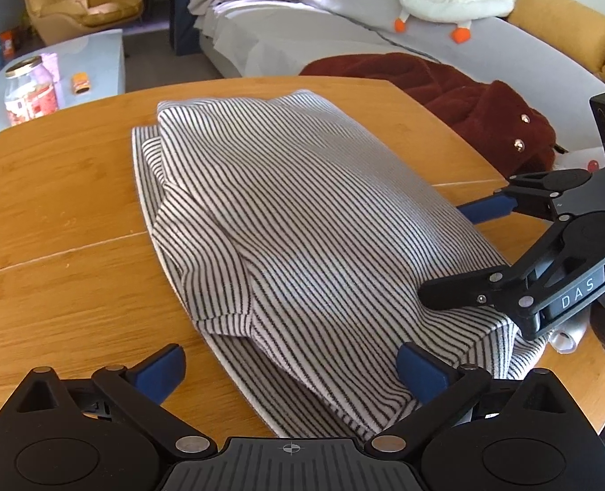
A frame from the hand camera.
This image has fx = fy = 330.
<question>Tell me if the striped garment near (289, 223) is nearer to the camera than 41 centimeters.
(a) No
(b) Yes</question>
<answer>(b)</answer>
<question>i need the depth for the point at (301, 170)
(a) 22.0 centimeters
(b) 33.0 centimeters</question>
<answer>(a)</answer>
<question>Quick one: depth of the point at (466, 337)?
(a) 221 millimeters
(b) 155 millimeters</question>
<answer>(b)</answer>
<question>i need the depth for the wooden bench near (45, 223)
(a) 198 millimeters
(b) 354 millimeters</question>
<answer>(a)</answer>
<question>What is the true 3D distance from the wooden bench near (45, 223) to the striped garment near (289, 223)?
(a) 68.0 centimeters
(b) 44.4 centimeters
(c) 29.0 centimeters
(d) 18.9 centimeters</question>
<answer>(d)</answer>
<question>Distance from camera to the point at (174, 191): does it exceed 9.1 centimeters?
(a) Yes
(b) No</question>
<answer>(a)</answer>
